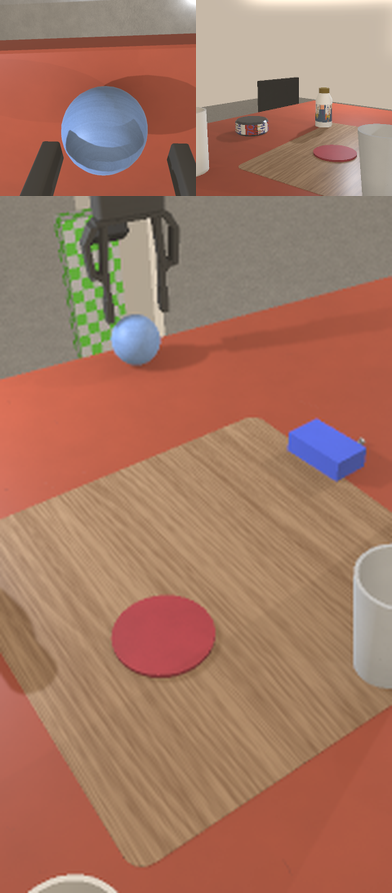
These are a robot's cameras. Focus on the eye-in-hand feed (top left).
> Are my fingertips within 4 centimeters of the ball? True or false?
true
